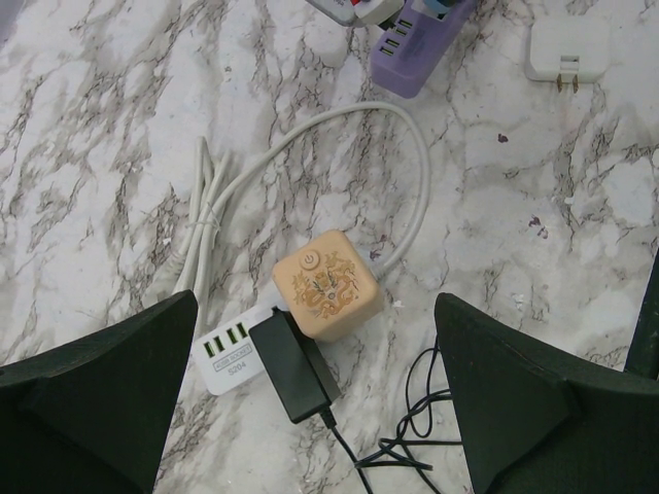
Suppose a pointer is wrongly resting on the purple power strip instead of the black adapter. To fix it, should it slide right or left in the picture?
left

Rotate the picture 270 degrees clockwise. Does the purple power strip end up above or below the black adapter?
above

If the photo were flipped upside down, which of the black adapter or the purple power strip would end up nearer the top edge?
the black adapter

